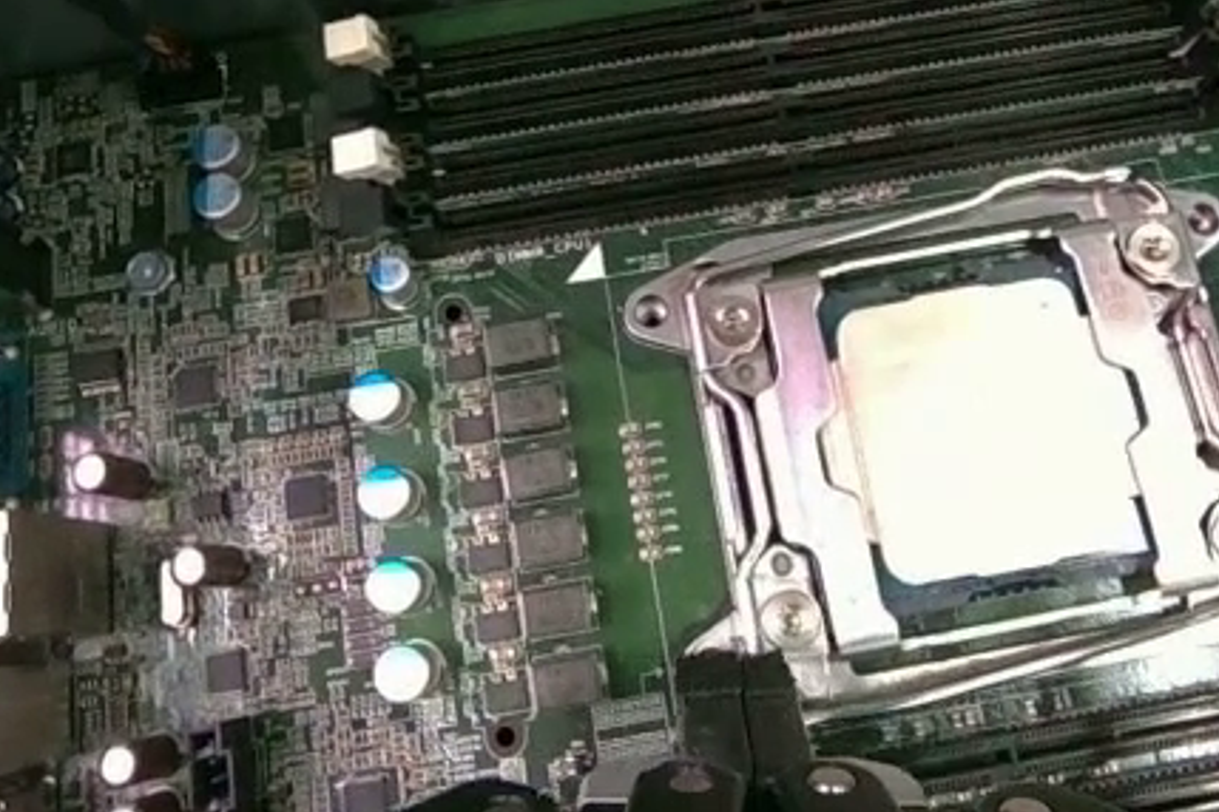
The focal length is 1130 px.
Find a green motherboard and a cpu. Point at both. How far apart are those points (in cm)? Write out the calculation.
Green motherboard: at (277, 421), depth ≈ 18.1 cm
Cpu: at (993, 421), depth ≈ 17.2 cm
Difference across the image ≈ 11.3 cm
Depth difference = 18.1 - 17.2 = 0.9 cm
Total distance = √(difference across the image² + depth difference²) = √(11.3² + 0.9²) = 11.3 cm
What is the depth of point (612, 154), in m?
0.191
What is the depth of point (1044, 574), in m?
0.169
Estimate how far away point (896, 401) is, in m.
0.173
